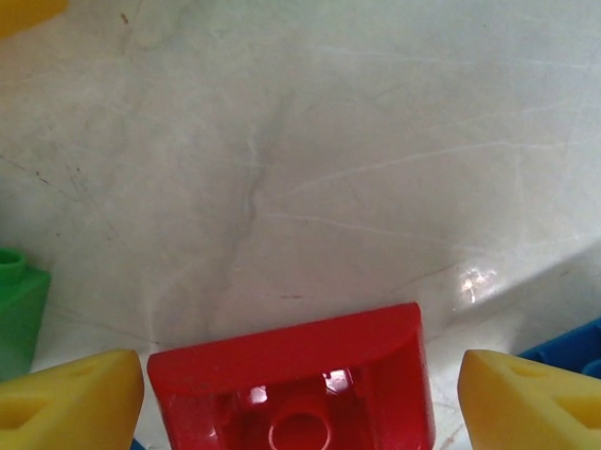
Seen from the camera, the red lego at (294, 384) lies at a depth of 8.7 cm.
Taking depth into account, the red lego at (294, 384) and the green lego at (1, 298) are 6.1 cm apart.
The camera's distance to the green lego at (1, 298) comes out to 8.1 cm.
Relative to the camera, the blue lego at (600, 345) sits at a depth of 9.9 cm.
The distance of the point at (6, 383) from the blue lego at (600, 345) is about 12.5 cm.
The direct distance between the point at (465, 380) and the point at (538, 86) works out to 6.7 cm.
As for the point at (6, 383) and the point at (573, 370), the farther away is the point at (573, 370).
